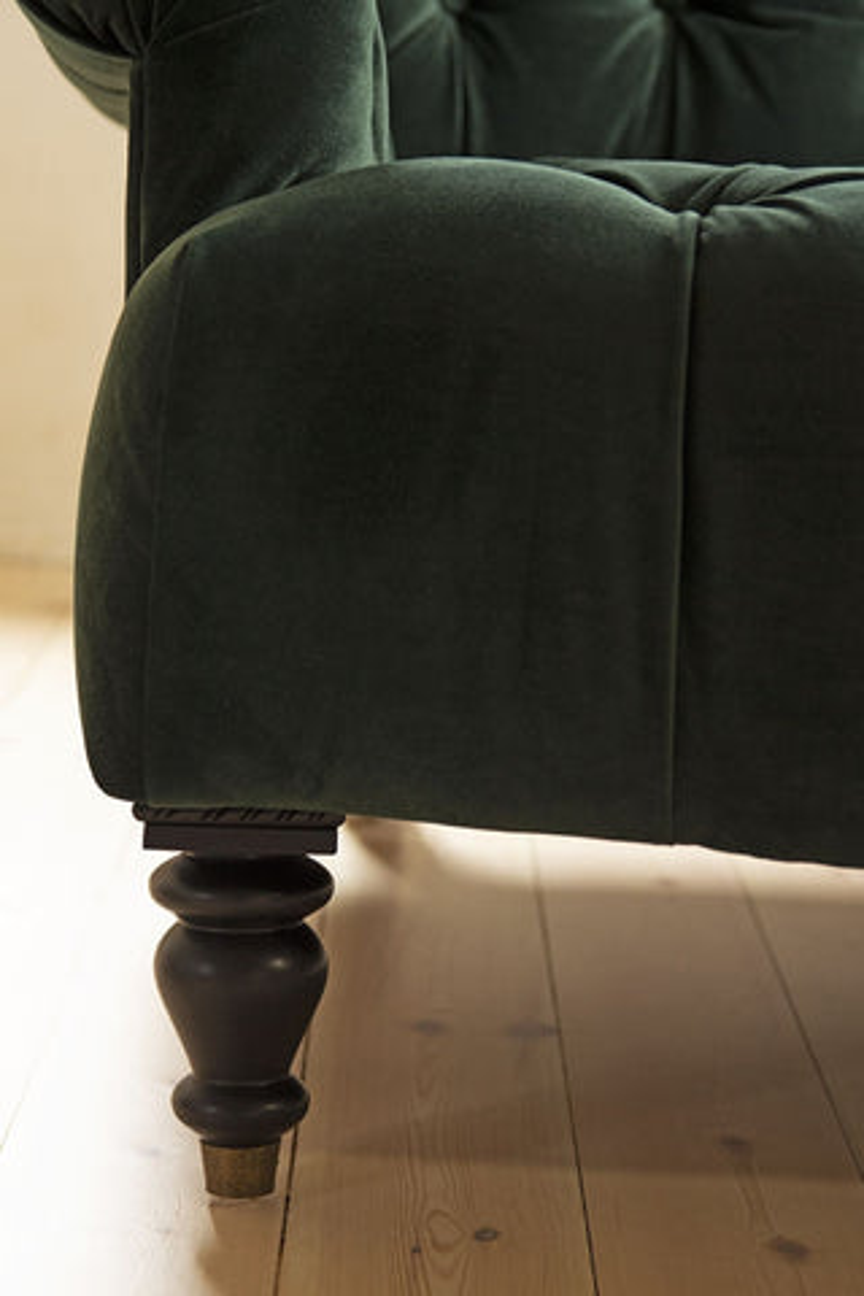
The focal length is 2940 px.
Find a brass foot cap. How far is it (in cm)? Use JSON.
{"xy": [241, 1170], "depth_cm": 135.6}
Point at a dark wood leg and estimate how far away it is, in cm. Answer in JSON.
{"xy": [241, 992], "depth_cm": 131.0}
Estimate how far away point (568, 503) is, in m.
1.23
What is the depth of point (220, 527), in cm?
124.3
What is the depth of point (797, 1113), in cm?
149.7
